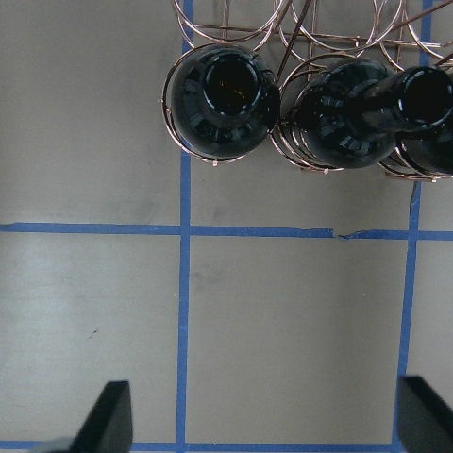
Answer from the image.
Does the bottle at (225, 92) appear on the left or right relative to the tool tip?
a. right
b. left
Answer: b
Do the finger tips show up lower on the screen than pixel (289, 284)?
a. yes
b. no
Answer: a
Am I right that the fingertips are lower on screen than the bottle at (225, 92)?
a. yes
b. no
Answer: a
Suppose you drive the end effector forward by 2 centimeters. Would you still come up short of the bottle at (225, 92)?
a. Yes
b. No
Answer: a
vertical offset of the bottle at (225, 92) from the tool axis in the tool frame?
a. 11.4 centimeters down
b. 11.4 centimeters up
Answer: b
